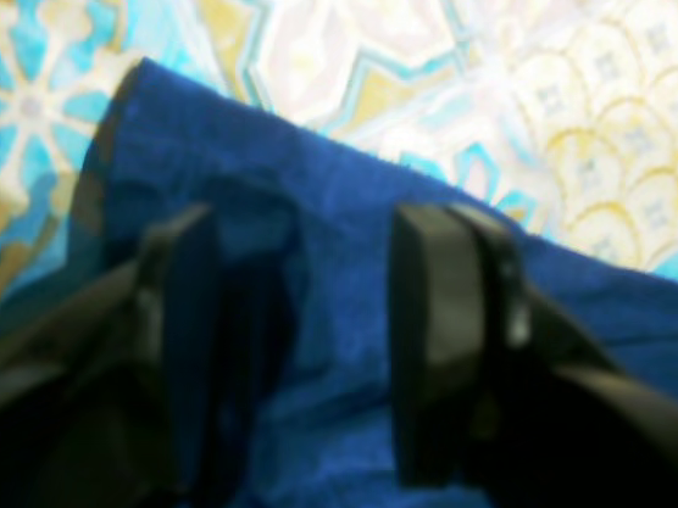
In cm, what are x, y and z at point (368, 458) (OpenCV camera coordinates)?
(0.8, 5.5, 17.4)

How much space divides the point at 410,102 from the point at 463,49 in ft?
0.089

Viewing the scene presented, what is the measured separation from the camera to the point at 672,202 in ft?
0.809

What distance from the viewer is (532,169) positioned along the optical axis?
22.0 centimetres

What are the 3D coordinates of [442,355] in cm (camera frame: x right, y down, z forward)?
(1.3, 1.3, 8.6)

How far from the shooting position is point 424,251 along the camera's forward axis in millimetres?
94

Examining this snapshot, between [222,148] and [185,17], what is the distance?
0.120 ft

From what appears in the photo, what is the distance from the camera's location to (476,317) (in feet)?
0.287

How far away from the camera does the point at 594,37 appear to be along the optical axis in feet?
0.767

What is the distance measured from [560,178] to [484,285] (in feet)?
0.487

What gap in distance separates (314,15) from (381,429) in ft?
0.384

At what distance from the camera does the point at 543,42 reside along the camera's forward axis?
22.5 cm

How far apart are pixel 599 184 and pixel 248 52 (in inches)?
5.06

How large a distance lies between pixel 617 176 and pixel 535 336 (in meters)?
0.170

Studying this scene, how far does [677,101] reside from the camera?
25.0 centimetres

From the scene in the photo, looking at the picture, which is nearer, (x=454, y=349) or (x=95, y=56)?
(x=454, y=349)

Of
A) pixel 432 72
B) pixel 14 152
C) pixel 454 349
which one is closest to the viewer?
pixel 454 349

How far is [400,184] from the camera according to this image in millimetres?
196

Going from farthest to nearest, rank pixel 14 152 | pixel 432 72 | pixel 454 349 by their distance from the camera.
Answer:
pixel 432 72, pixel 14 152, pixel 454 349

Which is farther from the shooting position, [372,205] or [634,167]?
[634,167]

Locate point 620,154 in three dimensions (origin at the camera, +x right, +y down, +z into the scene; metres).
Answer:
(0.098, -0.035, 0.237)

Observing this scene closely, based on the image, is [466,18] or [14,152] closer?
[14,152]

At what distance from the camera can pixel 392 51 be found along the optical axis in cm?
20.1
